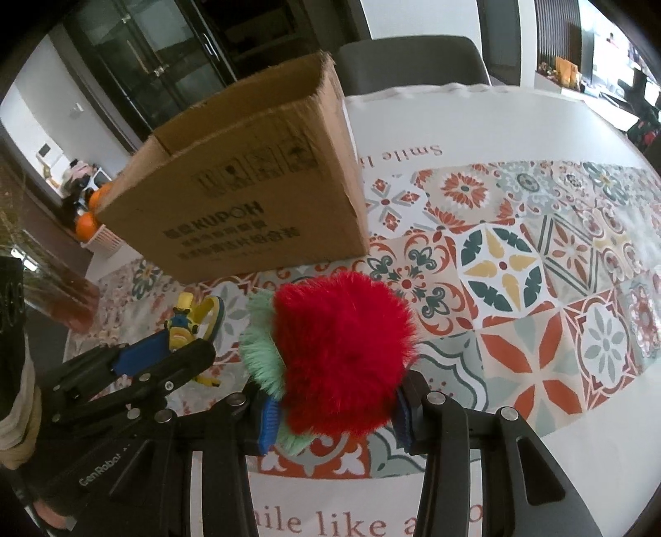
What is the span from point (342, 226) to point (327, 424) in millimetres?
143

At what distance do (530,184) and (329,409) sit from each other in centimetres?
31.4

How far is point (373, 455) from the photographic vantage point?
0.498 feet

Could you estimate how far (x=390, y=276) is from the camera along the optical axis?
0.705 ft

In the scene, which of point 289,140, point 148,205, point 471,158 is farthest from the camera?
point 471,158

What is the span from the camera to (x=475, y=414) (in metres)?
0.069

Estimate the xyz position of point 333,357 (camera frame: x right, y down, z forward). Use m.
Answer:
(0.000, 0.024, 0.082)

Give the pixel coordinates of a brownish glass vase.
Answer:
(62, 293)

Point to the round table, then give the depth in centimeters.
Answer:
[537, 256], 18.1 centimeters

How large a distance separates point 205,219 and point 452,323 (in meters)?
0.208

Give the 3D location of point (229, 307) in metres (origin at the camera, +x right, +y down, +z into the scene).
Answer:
(-0.108, 0.023, 0.247)

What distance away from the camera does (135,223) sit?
171 mm

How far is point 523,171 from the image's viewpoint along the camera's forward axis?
0.228 meters

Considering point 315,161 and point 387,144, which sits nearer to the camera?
point 315,161

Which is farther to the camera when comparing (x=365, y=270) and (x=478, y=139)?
(x=478, y=139)

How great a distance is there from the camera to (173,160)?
0.399 feet

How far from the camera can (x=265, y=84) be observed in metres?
0.192

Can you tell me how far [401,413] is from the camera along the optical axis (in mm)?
75

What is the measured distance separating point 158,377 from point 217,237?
0.132m

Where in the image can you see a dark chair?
(409,66)
